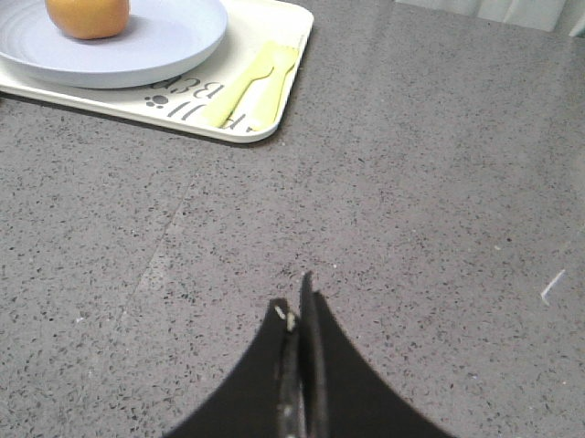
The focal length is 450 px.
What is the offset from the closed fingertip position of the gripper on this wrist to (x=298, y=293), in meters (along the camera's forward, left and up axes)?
(0.155, -0.002, -0.019)

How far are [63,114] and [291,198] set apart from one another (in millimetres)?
198

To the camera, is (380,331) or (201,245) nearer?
(380,331)

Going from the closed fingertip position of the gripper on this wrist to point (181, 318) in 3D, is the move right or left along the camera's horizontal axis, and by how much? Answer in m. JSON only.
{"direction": "left", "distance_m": 0.063}

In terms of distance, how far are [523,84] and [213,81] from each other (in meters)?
0.332

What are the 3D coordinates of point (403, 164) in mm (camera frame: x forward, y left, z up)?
(372, -94, 36)

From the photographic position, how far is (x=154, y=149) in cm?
34.6

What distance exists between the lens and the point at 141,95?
15.35 inches

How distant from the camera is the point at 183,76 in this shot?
1.379 ft

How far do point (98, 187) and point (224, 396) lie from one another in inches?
10.70

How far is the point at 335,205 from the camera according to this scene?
1.077 ft

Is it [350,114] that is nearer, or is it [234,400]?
[234,400]

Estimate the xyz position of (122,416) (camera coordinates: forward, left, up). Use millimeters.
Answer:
(215, 79, -99)

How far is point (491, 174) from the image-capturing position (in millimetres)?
377

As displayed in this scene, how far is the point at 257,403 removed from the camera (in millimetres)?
69

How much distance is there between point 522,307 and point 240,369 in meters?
0.261

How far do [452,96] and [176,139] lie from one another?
0.279 metres

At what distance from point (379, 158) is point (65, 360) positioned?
266mm

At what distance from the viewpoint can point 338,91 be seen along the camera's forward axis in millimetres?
438

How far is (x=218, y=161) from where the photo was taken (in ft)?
1.130

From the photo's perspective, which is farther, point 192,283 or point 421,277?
point 421,277

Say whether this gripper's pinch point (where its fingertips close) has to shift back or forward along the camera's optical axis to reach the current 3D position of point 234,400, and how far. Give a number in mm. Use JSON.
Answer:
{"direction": "back", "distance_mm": 46}

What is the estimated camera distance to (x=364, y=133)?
0.395 meters

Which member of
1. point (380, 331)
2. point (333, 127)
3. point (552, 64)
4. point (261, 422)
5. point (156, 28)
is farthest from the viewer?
point (552, 64)

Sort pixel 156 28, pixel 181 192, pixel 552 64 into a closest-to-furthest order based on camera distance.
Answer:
pixel 181 192, pixel 156 28, pixel 552 64

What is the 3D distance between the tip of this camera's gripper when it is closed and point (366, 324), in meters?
0.158

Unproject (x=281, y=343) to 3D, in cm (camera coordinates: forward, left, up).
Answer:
(8.9, 0.1, -2.7)
